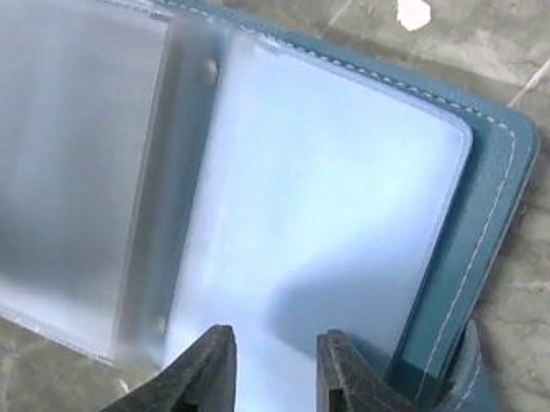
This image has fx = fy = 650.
- Which way, and how far, should the hand shift sideways to be centered on the blue card holder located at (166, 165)? Reply in plain English.
- It comes to 3.0 cm to the left.
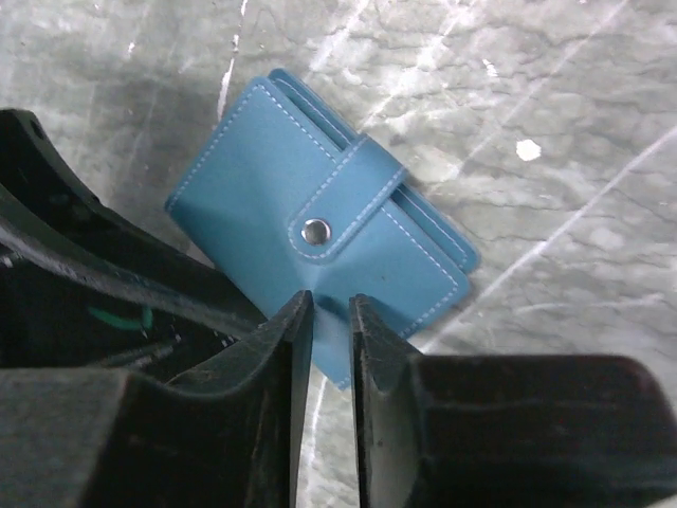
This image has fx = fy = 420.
- Which way, and how far, should the hand shift sideways to be centered on the blue card holder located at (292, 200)? Reply in plain English.
- It comes to 1.6 cm to the left.
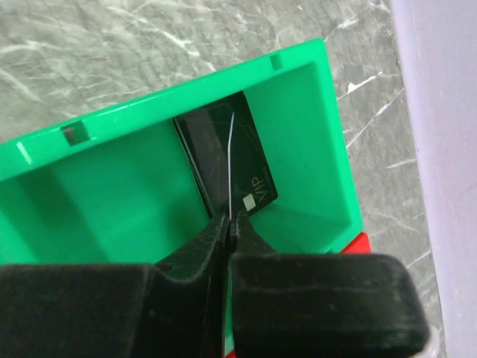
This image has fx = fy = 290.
- Which way, and how far, should the hand shift sideways to be centered on the dark card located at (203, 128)? Reply in plain English.
- It comes to 2.4 cm to the left.
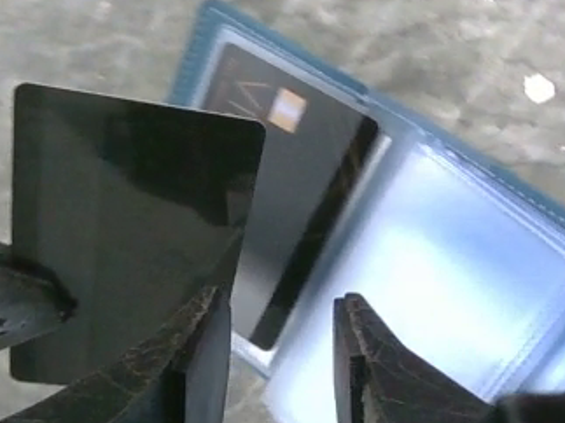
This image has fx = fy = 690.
- Which way, and how far, should the hand shift sideways to be centered on the dark card located at (319, 138)? Reply in plain English.
- It comes to 0.6 cm to the right.
